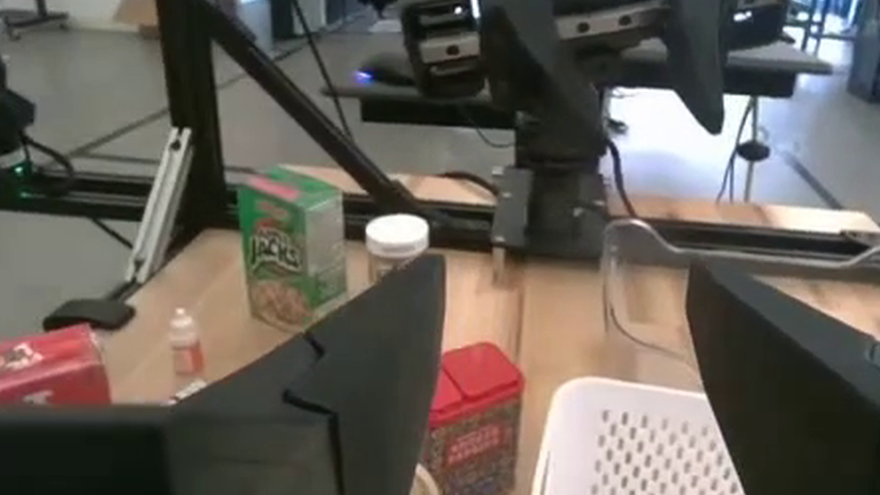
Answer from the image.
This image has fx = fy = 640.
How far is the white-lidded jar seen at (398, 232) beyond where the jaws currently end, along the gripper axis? Around 13in.
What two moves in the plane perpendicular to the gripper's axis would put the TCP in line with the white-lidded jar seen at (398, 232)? 4in left; 6in down.
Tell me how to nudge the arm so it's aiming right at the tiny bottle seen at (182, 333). 10in left; 8in down.
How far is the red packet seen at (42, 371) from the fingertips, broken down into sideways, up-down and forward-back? 9in left; 5in down; 5in forward.
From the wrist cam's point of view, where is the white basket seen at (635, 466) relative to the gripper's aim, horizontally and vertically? 2in right; 9in down.
